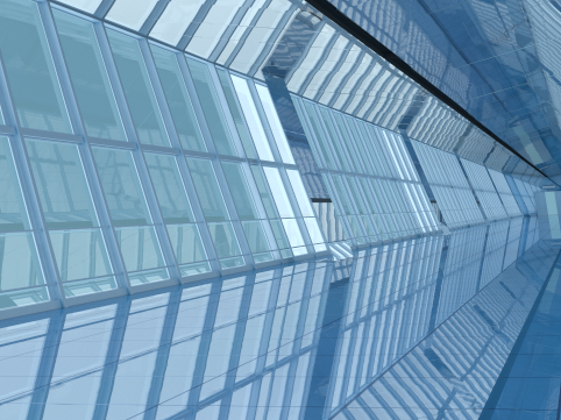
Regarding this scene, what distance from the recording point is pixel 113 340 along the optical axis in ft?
29.5

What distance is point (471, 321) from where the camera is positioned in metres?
9.20

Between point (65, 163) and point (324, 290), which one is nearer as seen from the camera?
point (324, 290)

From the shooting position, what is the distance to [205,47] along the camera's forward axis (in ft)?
64.3

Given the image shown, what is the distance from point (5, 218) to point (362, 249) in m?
15.4

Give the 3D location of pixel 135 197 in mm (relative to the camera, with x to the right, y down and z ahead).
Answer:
(-5178, -446, 36443)

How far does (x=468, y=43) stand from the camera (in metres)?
18.3

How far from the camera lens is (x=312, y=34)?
51.5 feet

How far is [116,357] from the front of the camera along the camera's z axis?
780 cm

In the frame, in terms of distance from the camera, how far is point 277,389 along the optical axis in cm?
610

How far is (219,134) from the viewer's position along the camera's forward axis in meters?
40.3

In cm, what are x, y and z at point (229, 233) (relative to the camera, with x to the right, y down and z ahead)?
(-187, 76, 3801)

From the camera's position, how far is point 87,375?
696cm

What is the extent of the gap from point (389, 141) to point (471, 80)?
60.7 feet

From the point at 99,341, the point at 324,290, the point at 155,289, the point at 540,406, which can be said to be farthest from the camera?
the point at 155,289

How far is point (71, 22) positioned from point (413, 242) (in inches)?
650

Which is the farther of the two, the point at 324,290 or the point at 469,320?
the point at 324,290

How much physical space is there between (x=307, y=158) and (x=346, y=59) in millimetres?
5545

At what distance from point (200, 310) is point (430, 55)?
8653mm

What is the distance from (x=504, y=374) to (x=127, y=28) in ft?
42.8

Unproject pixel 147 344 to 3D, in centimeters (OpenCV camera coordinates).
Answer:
(-109, 104, 853)

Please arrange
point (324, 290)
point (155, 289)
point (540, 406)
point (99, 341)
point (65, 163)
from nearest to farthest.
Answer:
1. point (540, 406)
2. point (99, 341)
3. point (324, 290)
4. point (155, 289)
5. point (65, 163)

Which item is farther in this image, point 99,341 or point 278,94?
point 278,94
